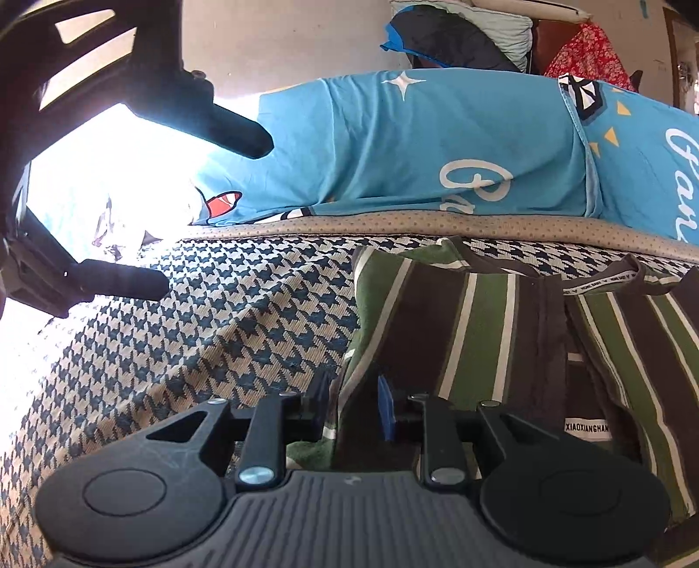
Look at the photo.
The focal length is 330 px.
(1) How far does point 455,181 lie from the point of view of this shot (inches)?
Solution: 12.5 inches.
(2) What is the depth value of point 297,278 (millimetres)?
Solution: 275 millimetres.
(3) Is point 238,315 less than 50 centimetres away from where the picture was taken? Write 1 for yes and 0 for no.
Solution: 1
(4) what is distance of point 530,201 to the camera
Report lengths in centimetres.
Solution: 29.4 centimetres.
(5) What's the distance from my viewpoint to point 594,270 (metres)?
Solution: 0.231 metres.
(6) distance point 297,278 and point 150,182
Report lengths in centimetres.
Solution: 38.2 centimetres.
